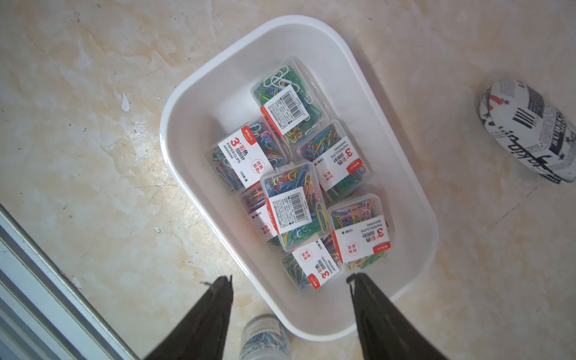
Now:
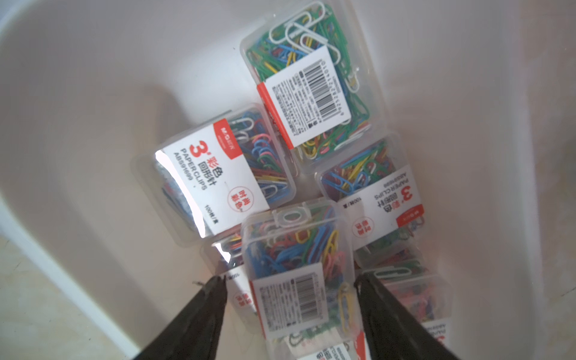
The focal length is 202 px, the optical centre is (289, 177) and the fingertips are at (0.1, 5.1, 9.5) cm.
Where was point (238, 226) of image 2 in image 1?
[258, 182]
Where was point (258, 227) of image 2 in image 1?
[268, 174]
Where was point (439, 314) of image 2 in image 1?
[376, 214]
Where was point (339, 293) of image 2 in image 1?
[317, 210]
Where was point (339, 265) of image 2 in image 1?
[315, 195]
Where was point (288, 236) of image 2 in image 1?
[283, 176]
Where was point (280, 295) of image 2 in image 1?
[283, 205]
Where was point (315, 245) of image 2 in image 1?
[298, 179]
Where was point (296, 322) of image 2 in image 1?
[294, 222]
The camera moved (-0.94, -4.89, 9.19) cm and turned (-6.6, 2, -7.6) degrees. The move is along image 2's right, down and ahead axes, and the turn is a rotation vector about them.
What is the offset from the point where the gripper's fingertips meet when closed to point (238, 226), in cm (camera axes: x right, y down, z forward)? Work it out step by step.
In image 1: (258, 182)
Lens distortion: small
Without the rotation = (258, 182) rotated by (6.6, -2, 7.6) degrees = (252, 154)
Disparity in y = 154 - 226 = -72 px
Pixels from centre = 154 - 177 = -23 px
Depth = (focal length * move down - pixels from centre * move ahead) / disparity = (202 * (-4.89) - (-23) * 9.19) / (-72) = (-987.78 - (-211.37)) / (-72) = -776.41 / (-72) = 10.8 cm
Right of the camera = (x - centre x) * depth / focal length = (238 - 289) * 10.8 / 202 = -2.7 cm
Down from the camera = (y - centre y) * depth / focal length = (226 - 177) * 10.8 / 202 = 2.6 cm
From the fingertips = (right, down, depth) - fingertips = (-2.7, 2.6, 10.8) - (0.1, 5.1, 9.5) = (-2.8, -2.5, 1.3) cm
Between the fingers? no
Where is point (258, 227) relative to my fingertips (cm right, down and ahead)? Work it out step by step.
In image 1: (268, 174)
Lens distortion: small
Without the rotation = (268, 174) rotated by (6.6, -2, 7.6) degrees = (263, 147)
Disparity in y = 147 - 227 = -80 px
Pixels from centre = 147 - 177 = -30 px
Depth = (focal length * move down - pixels from centre * move ahead) / disparity = (202 * (-4.89) - (-30) * 9.19) / (-80) = (-987.78 - (-275.7)) / (-80) = -712.08 / (-80) = 8.9 cm
Right of the camera = (x - centre x) * depth / focal length = (258 - 289) * 8.9 / 202 = -1.4 cm
Down from the camera = (y - centre y) * depth / focal length = (227 - 177) * 8.9 / 202 = 2.2 cm
From the fingertips = (right, down, depth) - fingertips = (-1.4, 2.2, 8.9) - (0.1, 5.1, 9.5) = (-1.5, -2.9, -0.6) cm
Between the fingers? no
